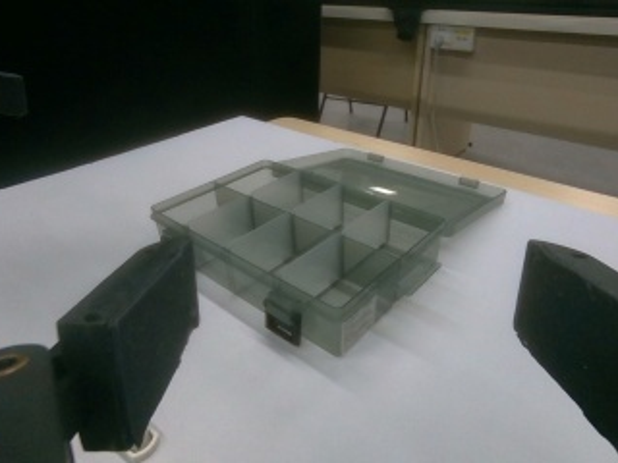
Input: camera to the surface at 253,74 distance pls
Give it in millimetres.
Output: 1216 mm
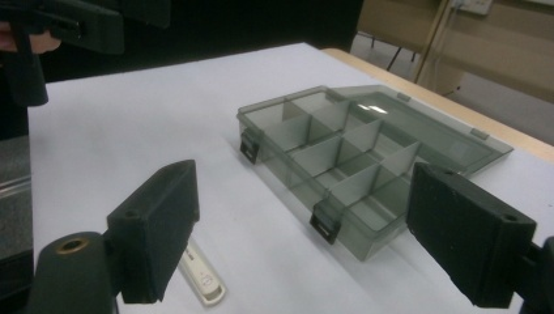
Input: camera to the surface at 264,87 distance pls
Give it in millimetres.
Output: 454 mm
